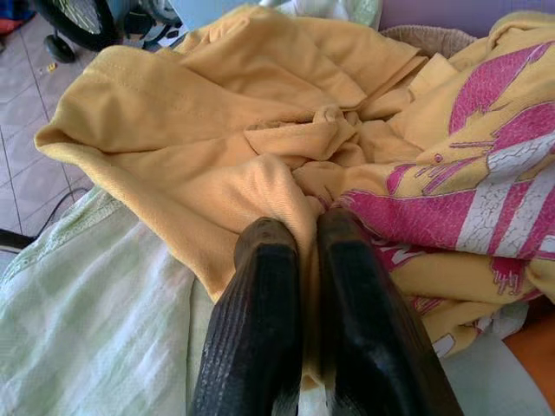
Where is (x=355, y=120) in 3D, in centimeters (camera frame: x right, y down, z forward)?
(3.7, -4.1, 16.8)

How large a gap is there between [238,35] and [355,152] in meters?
0.076

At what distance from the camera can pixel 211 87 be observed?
0.497 feet

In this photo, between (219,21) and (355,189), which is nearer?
(355,189)

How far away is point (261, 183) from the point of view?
9.9 centimetres

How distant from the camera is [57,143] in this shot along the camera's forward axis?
11.7 cm

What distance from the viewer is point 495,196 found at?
8.2 centimetres

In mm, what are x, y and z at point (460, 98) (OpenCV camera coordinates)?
(65, -38, 124)

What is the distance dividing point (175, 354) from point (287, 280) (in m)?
0.064

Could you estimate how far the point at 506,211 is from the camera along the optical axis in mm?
81

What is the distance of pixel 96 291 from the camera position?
12.3cm

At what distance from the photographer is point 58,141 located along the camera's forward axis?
0.406 feet

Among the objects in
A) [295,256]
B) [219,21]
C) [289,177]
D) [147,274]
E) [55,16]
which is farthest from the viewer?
[55,16]

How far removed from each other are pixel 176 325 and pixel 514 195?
0.103 meters

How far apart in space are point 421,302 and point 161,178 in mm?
93

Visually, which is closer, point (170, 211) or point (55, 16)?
point (170, 211)

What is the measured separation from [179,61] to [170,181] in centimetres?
5.8

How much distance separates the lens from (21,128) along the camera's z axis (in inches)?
40.29

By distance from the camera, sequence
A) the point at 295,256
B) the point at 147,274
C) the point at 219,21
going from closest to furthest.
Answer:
the point at 295,256
the point at 147,274
the point at 219,21

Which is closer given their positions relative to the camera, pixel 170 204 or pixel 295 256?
pixel 295 256

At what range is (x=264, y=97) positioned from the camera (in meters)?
0.162

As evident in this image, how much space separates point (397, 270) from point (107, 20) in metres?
1.250

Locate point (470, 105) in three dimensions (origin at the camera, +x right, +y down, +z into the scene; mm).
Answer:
(64, -34, 117)
